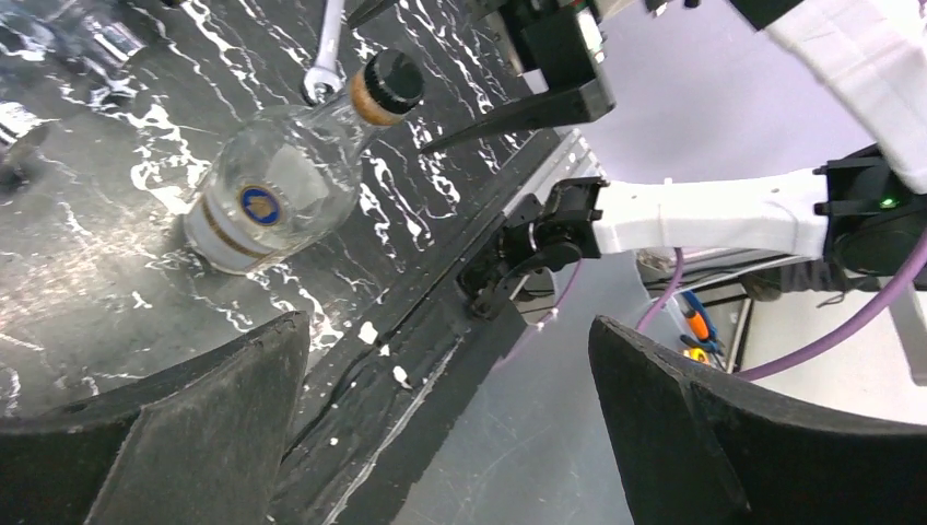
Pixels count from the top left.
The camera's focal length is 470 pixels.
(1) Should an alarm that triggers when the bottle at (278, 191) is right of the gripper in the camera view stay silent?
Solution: yes
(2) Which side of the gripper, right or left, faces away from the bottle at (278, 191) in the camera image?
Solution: right
